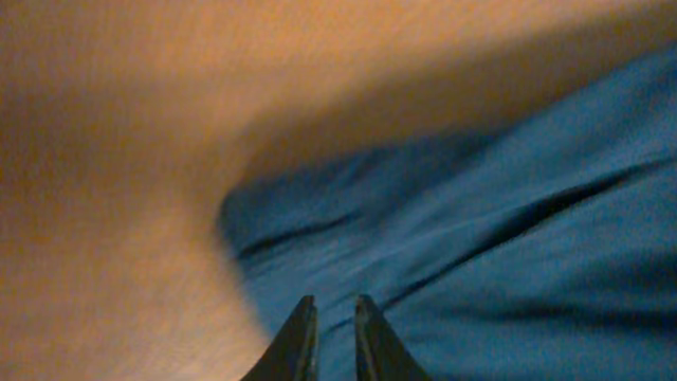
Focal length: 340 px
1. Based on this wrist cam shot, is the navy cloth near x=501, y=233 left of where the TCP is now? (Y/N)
N.
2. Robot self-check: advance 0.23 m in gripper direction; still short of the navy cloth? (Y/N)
N.
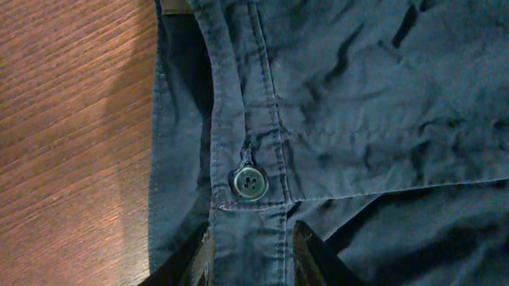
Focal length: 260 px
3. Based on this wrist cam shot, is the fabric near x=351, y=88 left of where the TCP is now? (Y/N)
N.
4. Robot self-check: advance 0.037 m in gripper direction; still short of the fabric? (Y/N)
Y.
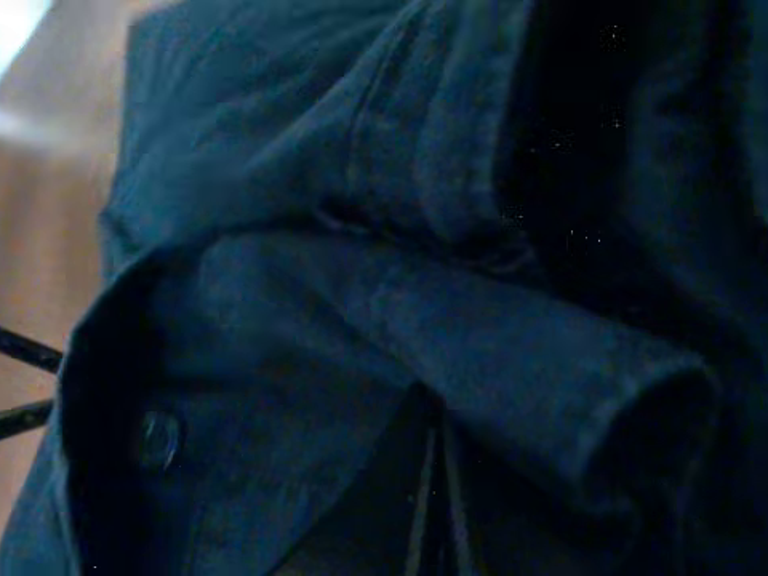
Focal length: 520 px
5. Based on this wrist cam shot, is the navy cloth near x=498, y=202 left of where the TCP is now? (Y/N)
N.
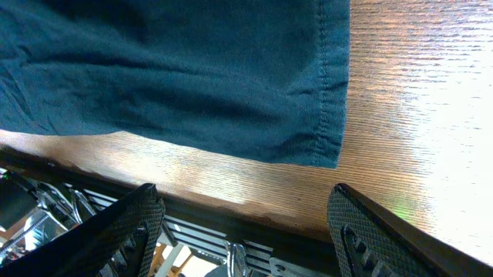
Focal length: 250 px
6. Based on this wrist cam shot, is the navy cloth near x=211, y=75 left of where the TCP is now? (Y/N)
Y.
